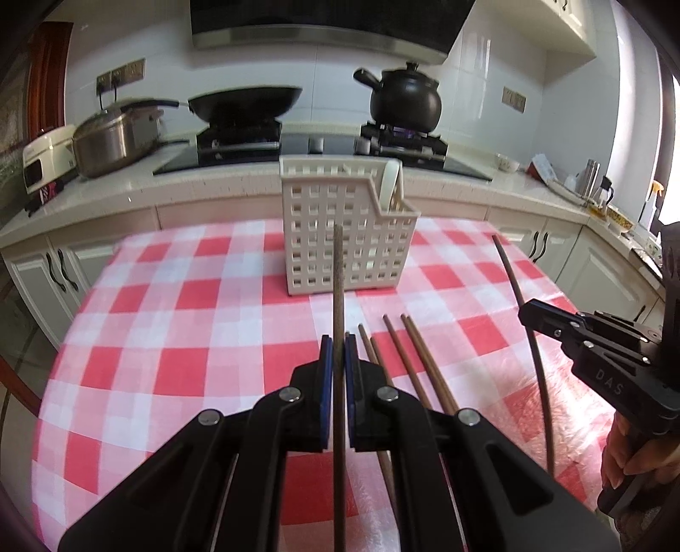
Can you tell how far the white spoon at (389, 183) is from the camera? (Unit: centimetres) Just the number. 30.2
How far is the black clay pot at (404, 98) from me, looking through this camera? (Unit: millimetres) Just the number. 556
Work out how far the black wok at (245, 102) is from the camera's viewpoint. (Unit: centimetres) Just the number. 46.8
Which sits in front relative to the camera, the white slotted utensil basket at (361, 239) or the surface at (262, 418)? surface at (262, 418)
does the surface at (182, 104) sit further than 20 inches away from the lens yes
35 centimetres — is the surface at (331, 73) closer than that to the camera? no
